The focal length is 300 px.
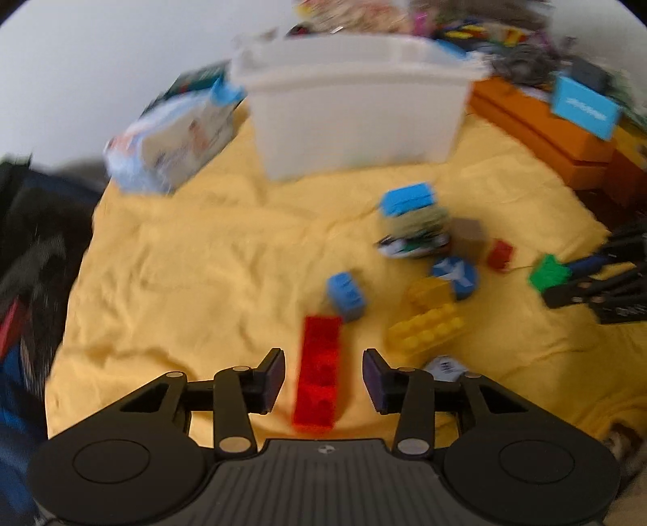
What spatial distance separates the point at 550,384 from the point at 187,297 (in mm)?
297

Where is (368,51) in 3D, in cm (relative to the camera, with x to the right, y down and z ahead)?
(6.5, -33.7, 33.3)

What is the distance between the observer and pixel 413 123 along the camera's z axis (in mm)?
290

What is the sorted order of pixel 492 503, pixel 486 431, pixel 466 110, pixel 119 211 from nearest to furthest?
pixel 492 503 < pixel 486 431 < pixel 119 211 < pixel 466 110

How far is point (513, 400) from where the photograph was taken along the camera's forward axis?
7.2cm

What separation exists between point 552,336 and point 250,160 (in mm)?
383

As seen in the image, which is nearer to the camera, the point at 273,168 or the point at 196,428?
the point at 196,428

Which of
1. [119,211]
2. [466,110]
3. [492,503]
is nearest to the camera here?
[492,503]

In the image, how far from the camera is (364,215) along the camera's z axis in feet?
0.91

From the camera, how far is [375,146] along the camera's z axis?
0.31m

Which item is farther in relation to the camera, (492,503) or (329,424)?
(329,424)

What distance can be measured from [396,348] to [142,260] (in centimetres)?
25.0

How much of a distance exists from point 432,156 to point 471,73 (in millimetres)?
126

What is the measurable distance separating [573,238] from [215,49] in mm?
822

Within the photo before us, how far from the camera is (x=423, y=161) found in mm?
343

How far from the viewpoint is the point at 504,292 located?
0.22 m

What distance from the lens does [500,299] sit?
21.8cm

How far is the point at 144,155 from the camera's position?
0.27 m

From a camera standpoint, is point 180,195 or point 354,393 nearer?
point 354,393

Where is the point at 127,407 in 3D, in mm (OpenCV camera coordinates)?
(-58, 36, 70)

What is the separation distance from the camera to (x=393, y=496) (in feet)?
0.15

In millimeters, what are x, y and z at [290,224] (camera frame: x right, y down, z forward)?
(-31, -57, 275)

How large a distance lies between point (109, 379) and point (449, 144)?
0.43m
